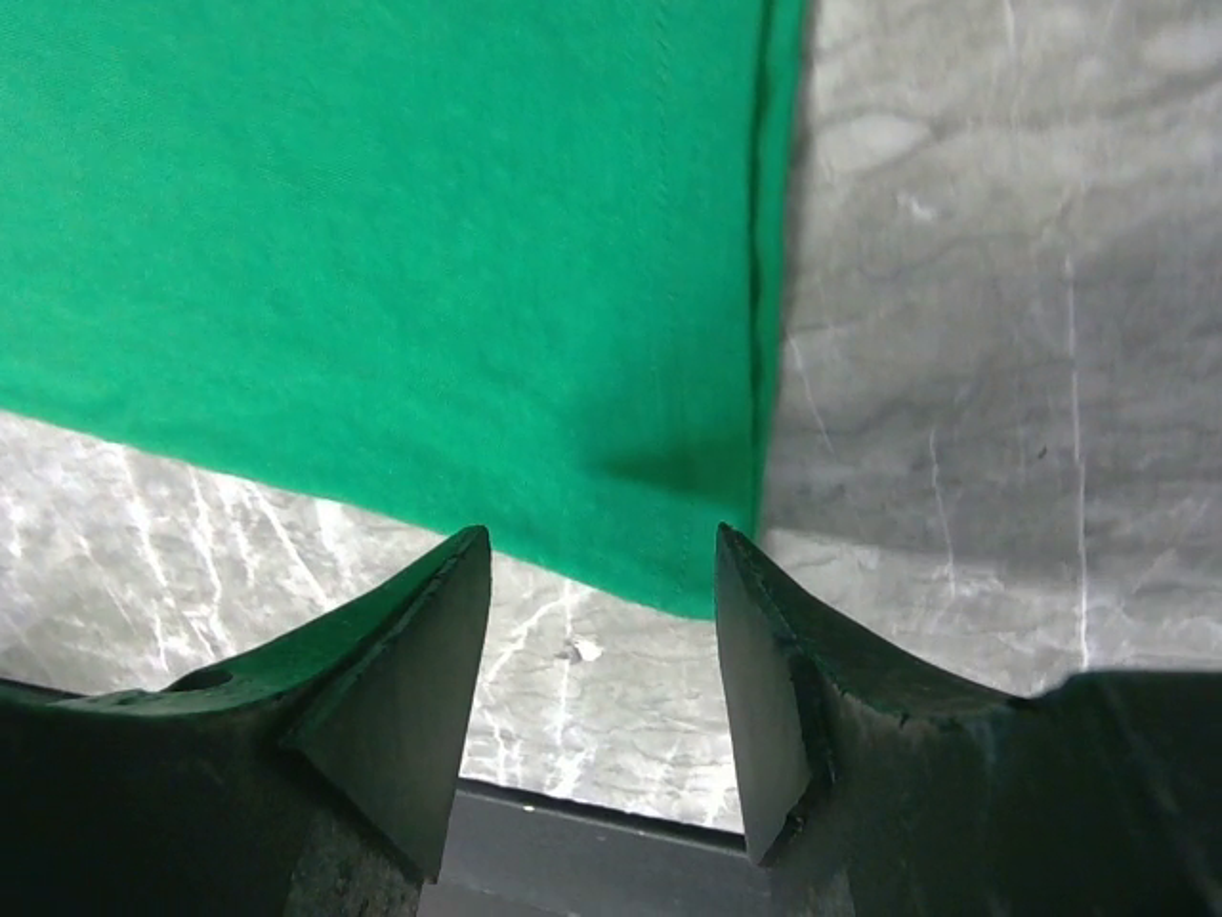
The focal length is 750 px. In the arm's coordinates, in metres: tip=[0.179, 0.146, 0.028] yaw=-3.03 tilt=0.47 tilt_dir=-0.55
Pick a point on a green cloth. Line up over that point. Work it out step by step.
Green cloth: pixel (430, 262)
Going straight down, the gripper lands at: (634, 495)
Offset right in the picture ≈ -0.044 m
Offset up in the picture ≈ 0.047 m
Picture right, in the arm's axes = (cos(yaw), sin(yaw)) = (cos(-3.03), sin(-3.03)) = (-0.994, -0.111)
Picture up, in the arm's axes = (-sin(yaw), cos(yaw)) = (0.111, -0.994)
Move = offset right · picture right + offset up · picture up = -0.044 · (-0.994, -0.111) + 0.047 · (0.111, -0.994) = (0.049, -0.042) m
New position = tip + move = (0.179, 0.146) + (0.049, -0.042) = (0.228, 0.104) m
Length of the move = √(0.049² + (-0.042)²) = 0.065 m
Lined up before moving (within 0.02 m)? 0.065 ≥ 0.02, so no
